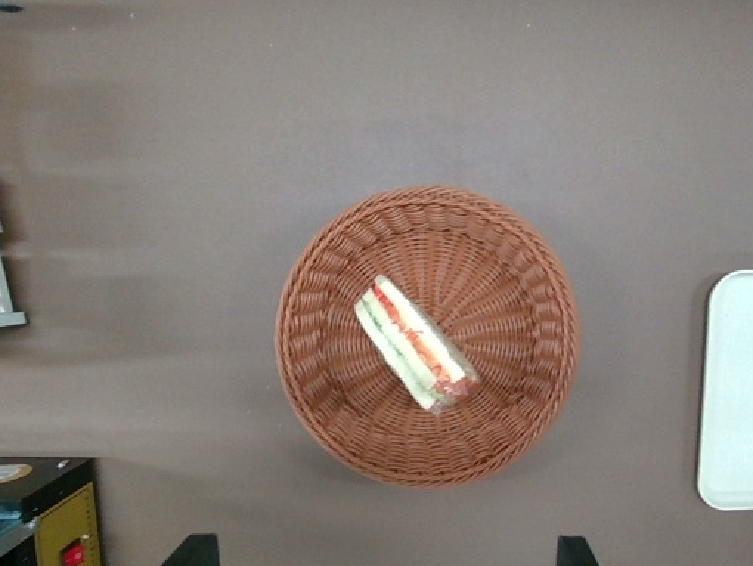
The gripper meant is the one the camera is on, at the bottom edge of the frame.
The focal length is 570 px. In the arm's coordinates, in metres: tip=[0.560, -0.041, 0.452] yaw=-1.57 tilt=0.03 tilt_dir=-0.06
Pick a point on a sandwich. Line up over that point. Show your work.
Sandwich: at (415, 348)
Going straight down, the gripper lands at: (418, 367)
Error right in the picture ≈ -0.002 m
Error up in the picture ≈ 0.016 m
Picture right, in the arm's axes = (cos(yaw), sin(yaw)) = (cos(-1.57), sin(-1.57)) = (0.001, -1.000)
Picture up, in the arm's axes = (-sin(yaw), cos(yaw)) = (1.000, 0.001)
Move = error right × picture right + error up × picture up = -0.002 × (0.001, -1.000) + 0.016 × (1.000, 0.001) = (0.016, 0.002) m
Goal = tip + move = (0.560, -0.041) + (0.016, 0.002) = (0.576, -0.039) m
Distance to move = √(0.016² + 0.002²) = 0.016 m
Lined up before moving (within 0.02 m)? 0.016 < 0.02, so yes
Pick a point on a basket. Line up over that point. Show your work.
Basket: at (329, 387)
Going straight down, the gripper lands at: (418, 367)
Error right in the picture ≈ -0.094 m
Error up in the picture ≈ -0.035 m
Picture right, in the arm's axes = (cos(yaw), sin(yaw)) = (cos(-1.57), sin(-1.57)) = (0.001, -1.000)
Picture up, in the arm's axes = (-sin(yaw), cos(yaw)) = (1.000, 0.001)
Move = error right × picture right + error up × picture up = -0.094 × (0.001, -1.000) + (-0.035) × (1.000, 0.001) = (-0.035, 0.094) m
Goal = tip + move = (0.560, -0.041) + (-0.035, 0.094) = (0.525, 0.053) m
Distance to move = √((-0.035)² + 0.094²) = 0.100 m
Lined up before moving (within 0.02 m)? 0.100 ≥ 0.02, so no
